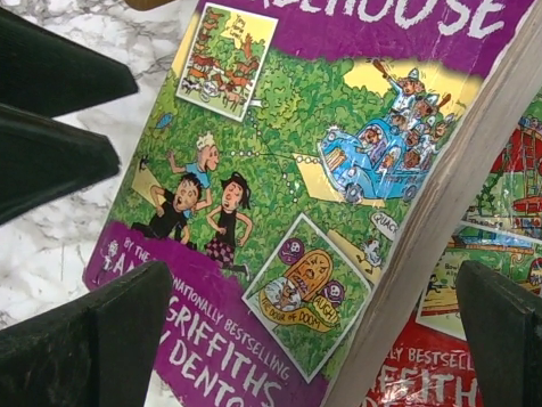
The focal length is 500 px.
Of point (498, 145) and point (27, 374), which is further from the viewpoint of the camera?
point (498, 145)

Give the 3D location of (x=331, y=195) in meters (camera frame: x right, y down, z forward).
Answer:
(0.019, -0.002, 0.152)

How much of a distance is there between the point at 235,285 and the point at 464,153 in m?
0.089

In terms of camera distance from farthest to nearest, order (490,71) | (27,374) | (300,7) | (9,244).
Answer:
(9,244)
(300,7)
(490,71)
(27,374)

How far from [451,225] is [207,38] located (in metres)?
0.115

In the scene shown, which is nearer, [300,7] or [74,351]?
[74,351]

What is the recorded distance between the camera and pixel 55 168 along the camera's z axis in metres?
0.164

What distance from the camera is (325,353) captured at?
0.479 ft

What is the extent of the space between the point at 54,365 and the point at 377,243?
8.6 cm

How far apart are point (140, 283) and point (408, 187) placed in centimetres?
7.5

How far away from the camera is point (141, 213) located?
208 millimetres

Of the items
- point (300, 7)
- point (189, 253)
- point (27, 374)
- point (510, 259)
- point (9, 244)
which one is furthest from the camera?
point (9, 244)

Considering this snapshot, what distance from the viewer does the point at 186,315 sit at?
0.614ft

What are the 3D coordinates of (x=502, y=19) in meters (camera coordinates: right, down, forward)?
(0.058, -0.046, 0.117)

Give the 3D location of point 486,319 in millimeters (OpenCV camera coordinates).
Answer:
(53, 28, 114)

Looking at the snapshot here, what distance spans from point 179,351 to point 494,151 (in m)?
0.131

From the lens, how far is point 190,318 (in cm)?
18.6

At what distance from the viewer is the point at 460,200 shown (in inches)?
5.51

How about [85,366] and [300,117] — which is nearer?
[85,366]

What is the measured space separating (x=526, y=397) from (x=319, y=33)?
0.121m

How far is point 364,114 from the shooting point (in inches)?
5.76

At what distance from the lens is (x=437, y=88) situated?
0.426 ft

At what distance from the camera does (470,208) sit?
0.154 metres
